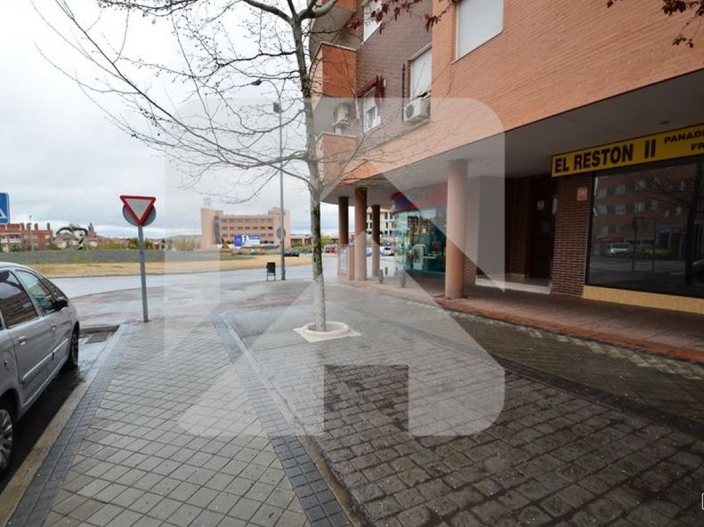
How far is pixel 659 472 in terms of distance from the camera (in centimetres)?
255

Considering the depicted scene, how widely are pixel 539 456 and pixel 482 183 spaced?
10515 millimetres

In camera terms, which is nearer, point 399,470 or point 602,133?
point 399,470

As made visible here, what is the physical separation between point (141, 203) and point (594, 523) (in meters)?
8.73

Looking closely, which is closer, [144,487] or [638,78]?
[144,487]

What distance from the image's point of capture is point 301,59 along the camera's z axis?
5698 mm

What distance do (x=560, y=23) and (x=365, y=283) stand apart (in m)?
9.78

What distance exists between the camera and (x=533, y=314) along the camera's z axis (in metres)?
7.47

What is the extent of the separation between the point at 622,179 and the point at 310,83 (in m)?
7.06

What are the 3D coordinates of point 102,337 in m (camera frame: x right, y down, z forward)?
(-4.87, 1.44, 7.12)

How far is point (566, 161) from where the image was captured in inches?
344

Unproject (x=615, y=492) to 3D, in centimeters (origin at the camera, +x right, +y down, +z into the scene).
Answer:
(169, 147, 236)

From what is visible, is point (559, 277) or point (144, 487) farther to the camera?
point (559, 277)

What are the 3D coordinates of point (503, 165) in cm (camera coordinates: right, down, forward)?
(413, -267, 1002)

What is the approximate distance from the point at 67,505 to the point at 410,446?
7.77 ft

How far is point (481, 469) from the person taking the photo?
2605 mm

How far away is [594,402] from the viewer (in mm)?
3634

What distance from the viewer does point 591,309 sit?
7695 millimetres

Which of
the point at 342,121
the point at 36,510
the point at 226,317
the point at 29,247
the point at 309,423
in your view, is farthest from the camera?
the point at 29,247

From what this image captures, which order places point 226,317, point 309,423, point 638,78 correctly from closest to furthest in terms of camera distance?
point 309,423
point 638,78
point 226,317

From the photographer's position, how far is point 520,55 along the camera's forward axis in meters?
5.96

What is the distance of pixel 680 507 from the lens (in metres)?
2.24

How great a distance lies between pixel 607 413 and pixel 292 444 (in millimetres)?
2873
